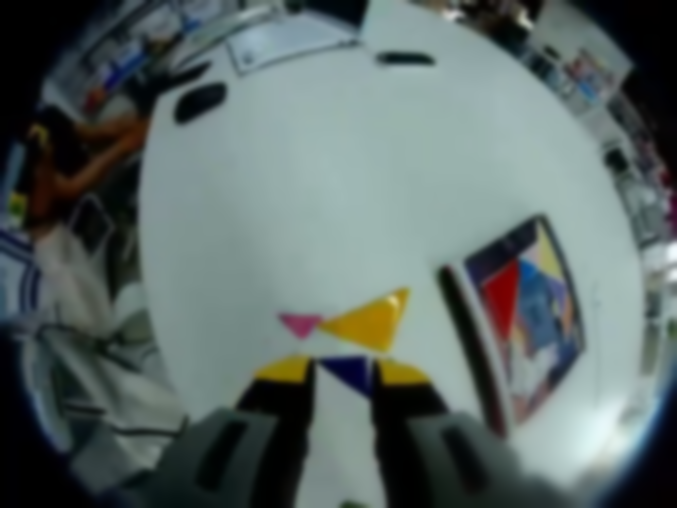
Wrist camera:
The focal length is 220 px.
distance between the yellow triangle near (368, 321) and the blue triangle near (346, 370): 45 mm
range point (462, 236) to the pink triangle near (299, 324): 169 mm
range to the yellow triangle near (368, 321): 175 mm
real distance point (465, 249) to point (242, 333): 216 mm
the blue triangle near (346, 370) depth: 165 mm
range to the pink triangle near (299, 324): 174 mm
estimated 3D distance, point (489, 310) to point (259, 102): 358 mm
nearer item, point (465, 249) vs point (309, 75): point (465, 249)
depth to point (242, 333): 171 mm
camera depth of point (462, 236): 193 mm
